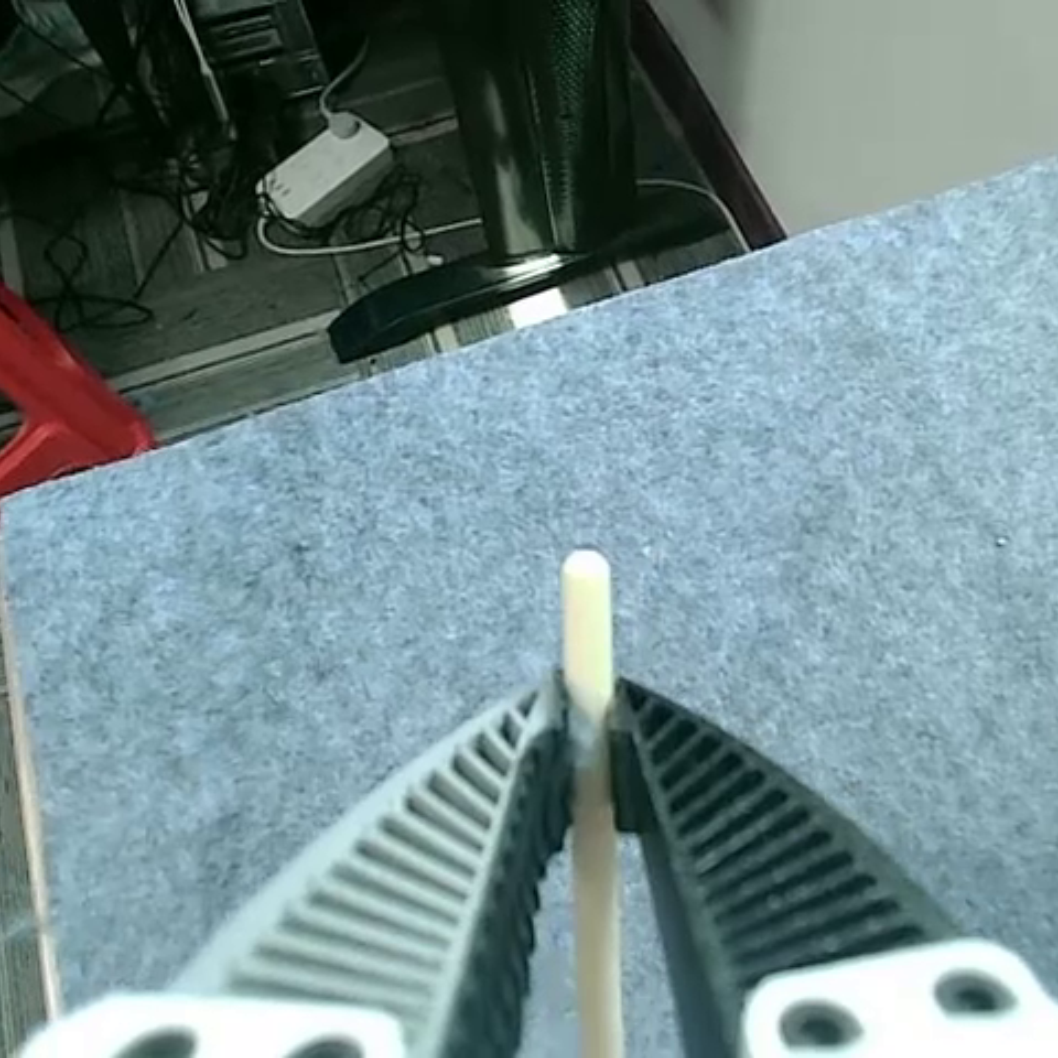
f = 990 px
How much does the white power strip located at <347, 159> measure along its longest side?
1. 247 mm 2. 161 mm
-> 2
